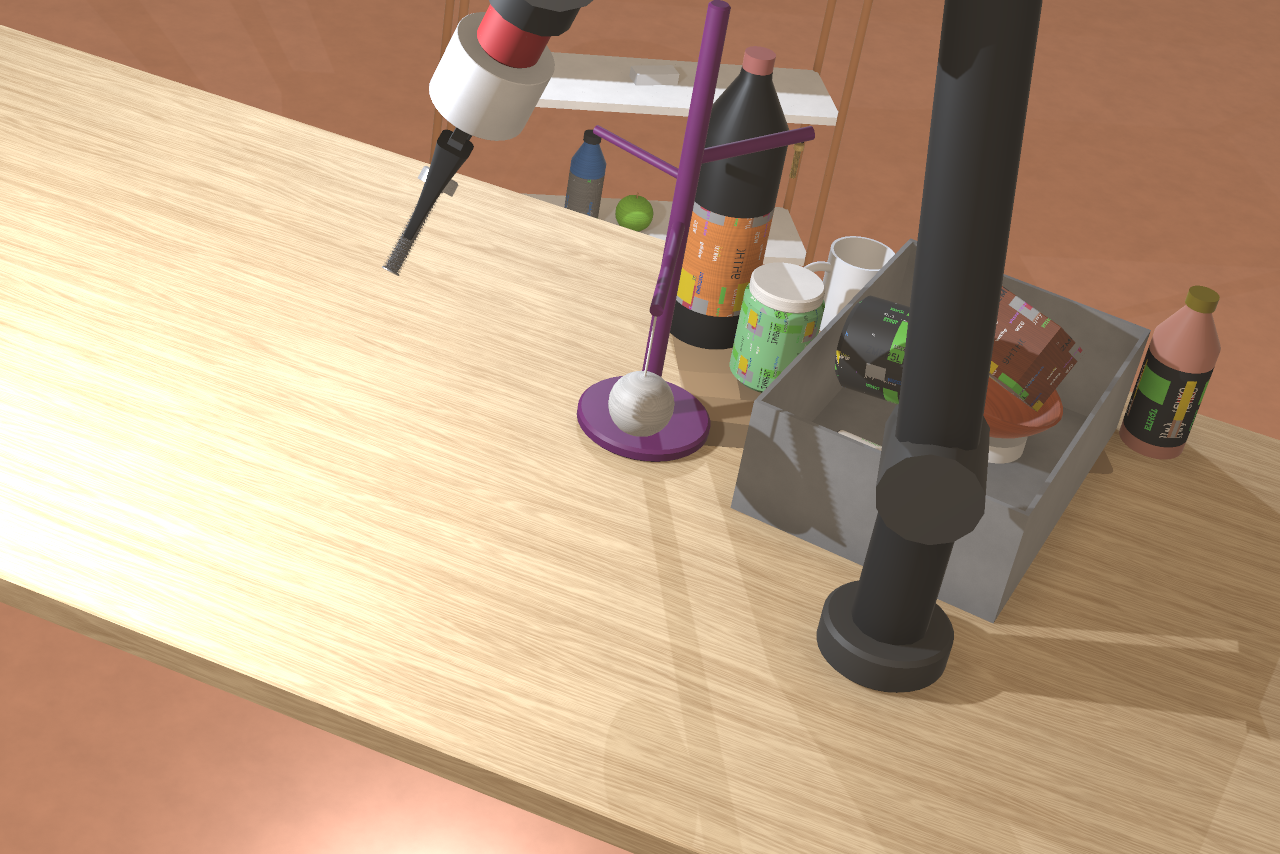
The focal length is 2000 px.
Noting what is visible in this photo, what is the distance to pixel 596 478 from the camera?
184.3cm

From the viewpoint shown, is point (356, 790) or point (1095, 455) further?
point (356, 790)

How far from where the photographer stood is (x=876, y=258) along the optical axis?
2.116m

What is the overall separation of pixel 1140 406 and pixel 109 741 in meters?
1.463

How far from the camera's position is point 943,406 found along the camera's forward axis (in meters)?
1.523

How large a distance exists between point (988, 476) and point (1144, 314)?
225.7cm

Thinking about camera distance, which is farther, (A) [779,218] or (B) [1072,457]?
(A) [779,218]

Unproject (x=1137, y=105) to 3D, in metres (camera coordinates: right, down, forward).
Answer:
(1.221, -0.789, 4.918)

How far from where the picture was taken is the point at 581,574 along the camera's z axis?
172.7 centimetres

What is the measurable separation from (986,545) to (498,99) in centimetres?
59.9

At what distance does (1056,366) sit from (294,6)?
123.37 inches

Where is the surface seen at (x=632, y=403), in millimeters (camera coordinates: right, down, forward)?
(-6, -20, 1694)

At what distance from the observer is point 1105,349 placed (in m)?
2.006

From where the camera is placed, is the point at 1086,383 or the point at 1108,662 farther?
the point at 1086,383

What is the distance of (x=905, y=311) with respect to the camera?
1.829 meters

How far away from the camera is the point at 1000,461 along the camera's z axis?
1956 mm

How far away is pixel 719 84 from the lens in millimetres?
3344

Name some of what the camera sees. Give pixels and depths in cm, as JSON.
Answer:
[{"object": "bottle", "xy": [731, 208], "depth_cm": 195.9}]
